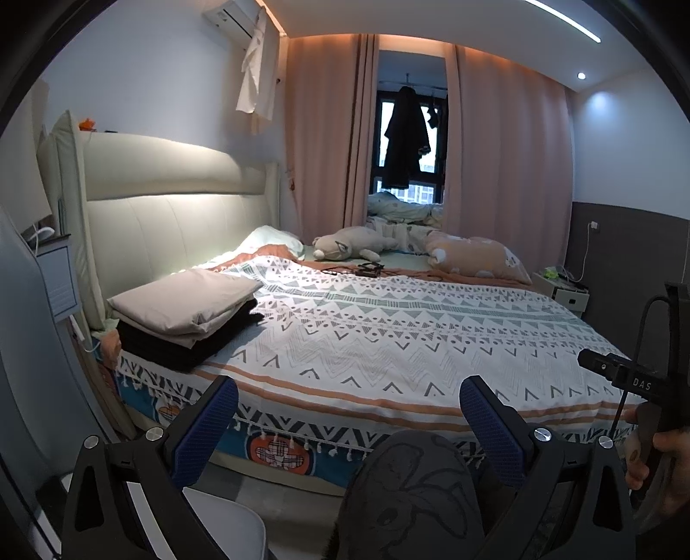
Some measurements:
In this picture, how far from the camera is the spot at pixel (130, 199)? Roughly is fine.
0.66 m.
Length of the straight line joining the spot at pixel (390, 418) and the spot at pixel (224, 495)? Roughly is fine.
0.59 m.
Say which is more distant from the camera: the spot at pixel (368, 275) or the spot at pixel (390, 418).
The spot at pixel (368, 275).
